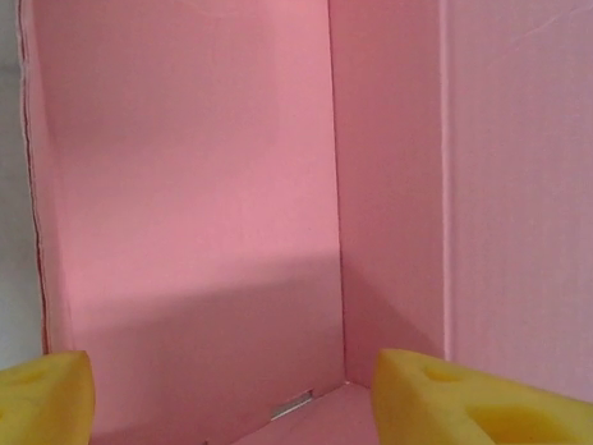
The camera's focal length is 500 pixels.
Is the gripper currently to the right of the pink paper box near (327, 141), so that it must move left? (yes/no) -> No
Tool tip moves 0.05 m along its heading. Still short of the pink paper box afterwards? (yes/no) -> Yes
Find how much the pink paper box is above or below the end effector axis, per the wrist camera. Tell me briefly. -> Just 0.010 m up.
